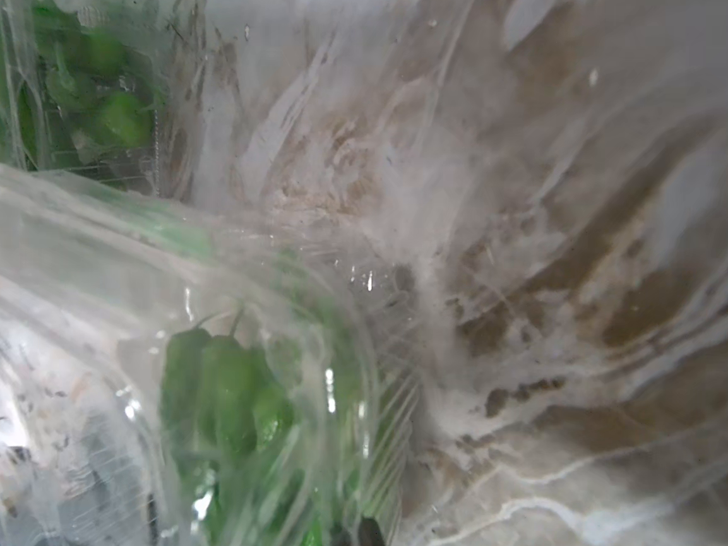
Does the spot at (539, 439) sit beyond the 8 cm mark from the camera?
A: No B: Yes

B

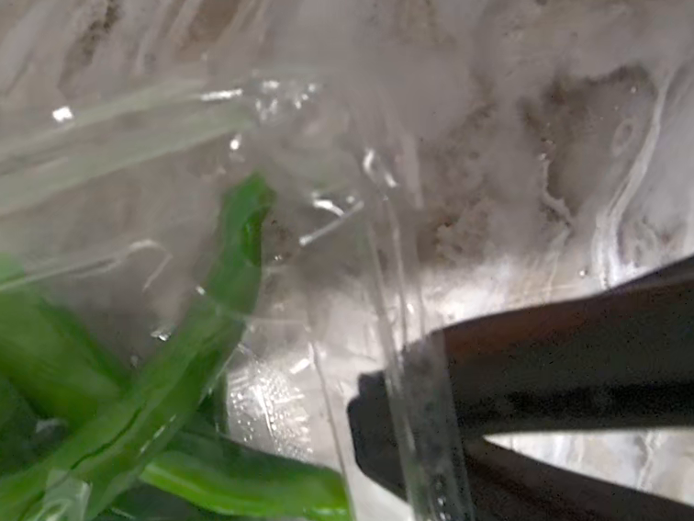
Does the spot at (19, 415) sit beyond the 22 cm mark from the camera?
A: Yes B: No

B

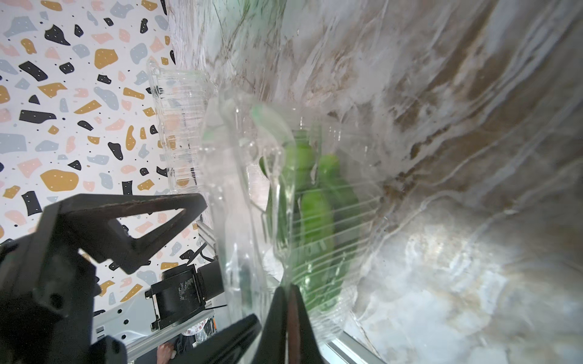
Does the spot at (328, 106) sit beyond the 30 cm mark from the camera?
A: No B: Yes

A

